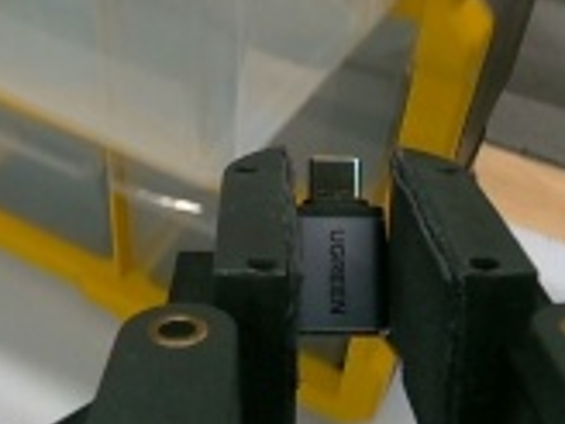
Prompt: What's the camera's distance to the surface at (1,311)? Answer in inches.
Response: about 14.8 in

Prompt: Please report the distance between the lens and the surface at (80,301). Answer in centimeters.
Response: about 38.4 cm

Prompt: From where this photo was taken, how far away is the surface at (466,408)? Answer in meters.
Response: about 0.078 m

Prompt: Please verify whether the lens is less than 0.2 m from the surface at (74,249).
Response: no

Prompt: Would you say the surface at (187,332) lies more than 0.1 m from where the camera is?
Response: no

